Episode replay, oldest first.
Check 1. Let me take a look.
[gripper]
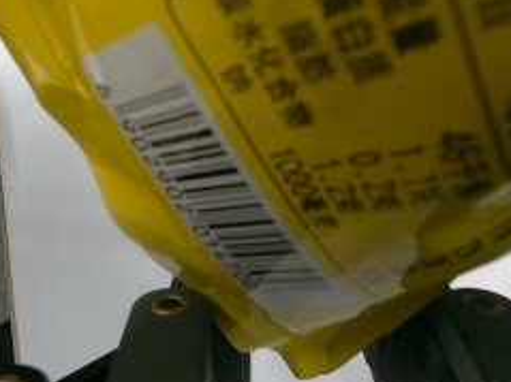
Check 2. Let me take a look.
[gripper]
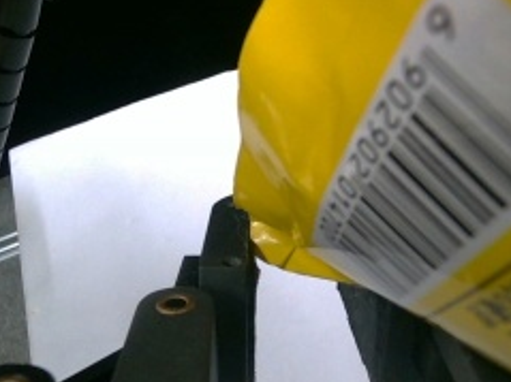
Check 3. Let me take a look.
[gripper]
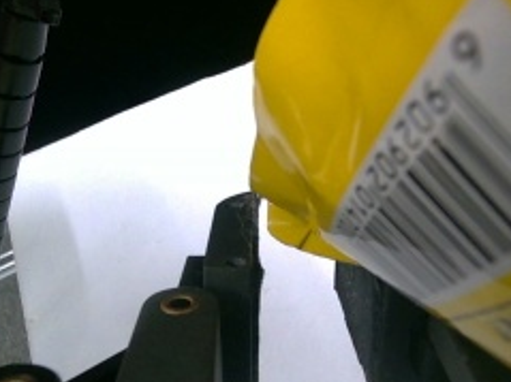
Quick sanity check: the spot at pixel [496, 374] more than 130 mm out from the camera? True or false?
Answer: false
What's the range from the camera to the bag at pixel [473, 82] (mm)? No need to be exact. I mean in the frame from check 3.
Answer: approximately 44 mm
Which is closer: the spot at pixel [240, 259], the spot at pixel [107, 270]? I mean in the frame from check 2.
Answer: the spot at pixel [240, 259]
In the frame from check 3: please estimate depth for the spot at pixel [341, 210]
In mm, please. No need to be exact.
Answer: approximately 68 mm
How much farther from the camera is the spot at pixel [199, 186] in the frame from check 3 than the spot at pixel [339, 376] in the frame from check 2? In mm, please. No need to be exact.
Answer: 113 mm
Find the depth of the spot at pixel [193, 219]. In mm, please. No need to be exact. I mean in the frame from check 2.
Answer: approximately 279 mm
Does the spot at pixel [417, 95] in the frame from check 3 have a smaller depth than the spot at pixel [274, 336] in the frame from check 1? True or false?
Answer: true
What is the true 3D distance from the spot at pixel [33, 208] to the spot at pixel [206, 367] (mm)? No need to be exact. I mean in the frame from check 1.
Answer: approximately 189 mm
